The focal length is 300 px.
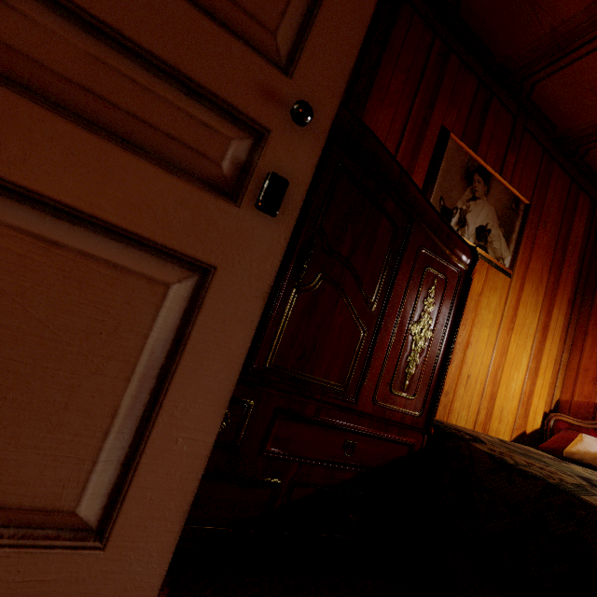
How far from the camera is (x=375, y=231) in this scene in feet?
3.55

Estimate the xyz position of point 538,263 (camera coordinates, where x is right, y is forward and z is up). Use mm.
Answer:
(1954, 2428, 285)

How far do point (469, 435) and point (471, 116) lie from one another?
80.7 inches

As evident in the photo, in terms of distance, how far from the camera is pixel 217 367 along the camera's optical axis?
27.3 inches

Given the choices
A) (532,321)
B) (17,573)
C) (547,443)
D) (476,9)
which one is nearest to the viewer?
(17,573)

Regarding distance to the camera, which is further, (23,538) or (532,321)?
(532,321)

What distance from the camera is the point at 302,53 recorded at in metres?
0.77

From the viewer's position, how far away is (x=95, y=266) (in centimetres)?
59

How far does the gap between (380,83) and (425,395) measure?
1723 mm

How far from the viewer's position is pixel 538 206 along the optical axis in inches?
95.0

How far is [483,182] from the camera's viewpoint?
2.11 m

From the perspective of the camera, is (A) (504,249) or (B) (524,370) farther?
(B) (524,370)

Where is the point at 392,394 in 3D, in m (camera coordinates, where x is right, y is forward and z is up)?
(0.36, 1.14, -0.37)

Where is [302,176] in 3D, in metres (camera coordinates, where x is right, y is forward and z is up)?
(0.01, 0.77, 0.32)

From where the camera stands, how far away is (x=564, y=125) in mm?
2322

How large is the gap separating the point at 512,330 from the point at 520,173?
1209 mm

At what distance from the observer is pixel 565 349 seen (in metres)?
2.62

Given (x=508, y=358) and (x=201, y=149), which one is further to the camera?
(x=508, y=358)

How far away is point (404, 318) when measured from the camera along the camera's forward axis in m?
1.16

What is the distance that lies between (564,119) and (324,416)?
2921 millimetres

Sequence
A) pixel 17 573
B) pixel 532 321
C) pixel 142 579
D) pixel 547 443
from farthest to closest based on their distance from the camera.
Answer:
pixel 532 321
pixel 547 443
pixel 142 579
pixel 17 573

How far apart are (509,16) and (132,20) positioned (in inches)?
90.7

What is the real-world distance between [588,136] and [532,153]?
0.44m
